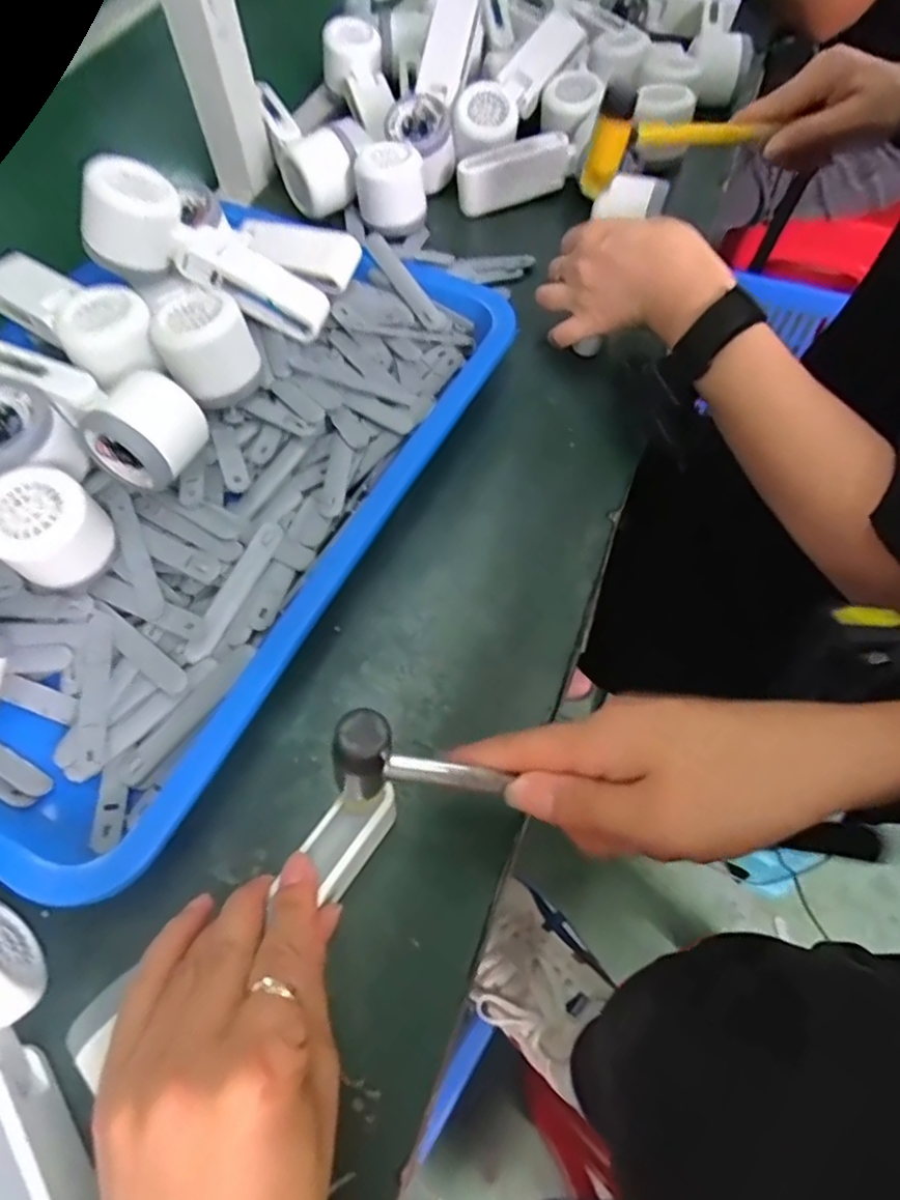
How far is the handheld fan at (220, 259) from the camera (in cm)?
46.6
